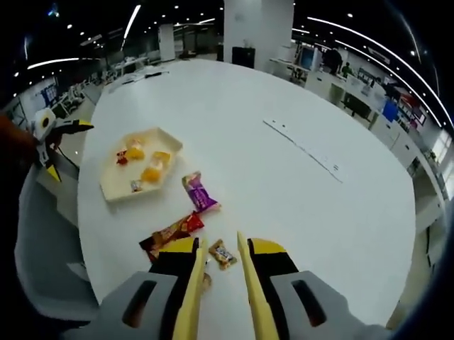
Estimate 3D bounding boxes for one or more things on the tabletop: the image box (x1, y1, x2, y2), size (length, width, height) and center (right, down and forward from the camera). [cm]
1. purple candy wrapper: [182, 171, 219, 213], [8.1, 3.7, 1.8], [-5.0, 3.9, 26.0] cm

